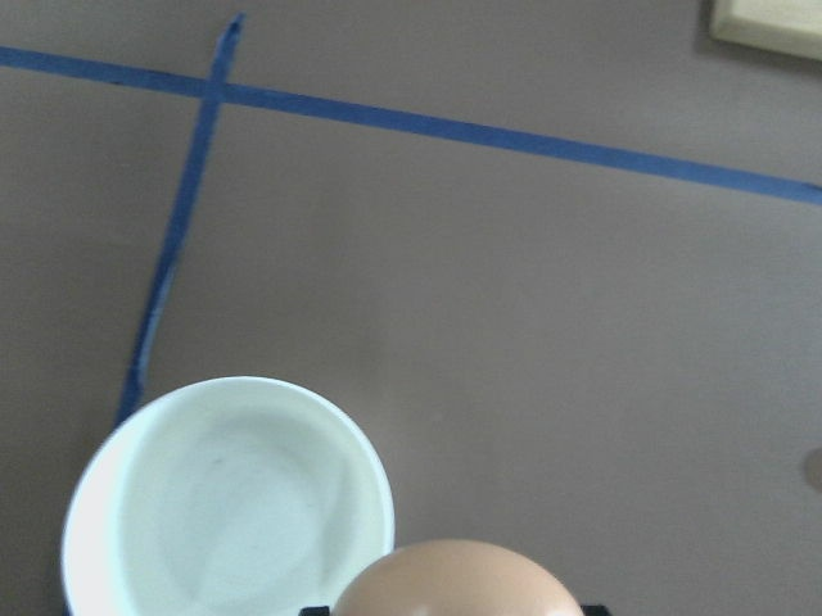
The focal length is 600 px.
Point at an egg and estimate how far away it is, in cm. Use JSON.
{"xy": [446, 576], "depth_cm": 14.6}
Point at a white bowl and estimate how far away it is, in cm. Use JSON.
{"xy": [235, 499], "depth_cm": 26.1}
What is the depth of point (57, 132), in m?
0.289
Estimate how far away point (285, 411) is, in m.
0.251
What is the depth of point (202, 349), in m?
0.278
